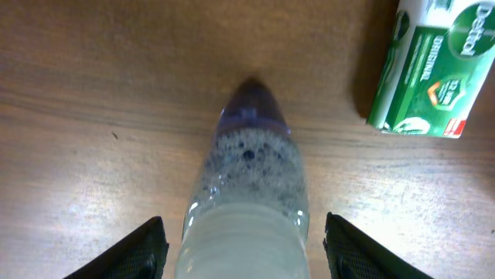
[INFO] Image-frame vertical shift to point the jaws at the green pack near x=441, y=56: up
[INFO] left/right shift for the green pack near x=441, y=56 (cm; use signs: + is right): 10.9
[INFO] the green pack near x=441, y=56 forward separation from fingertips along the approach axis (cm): 7.6
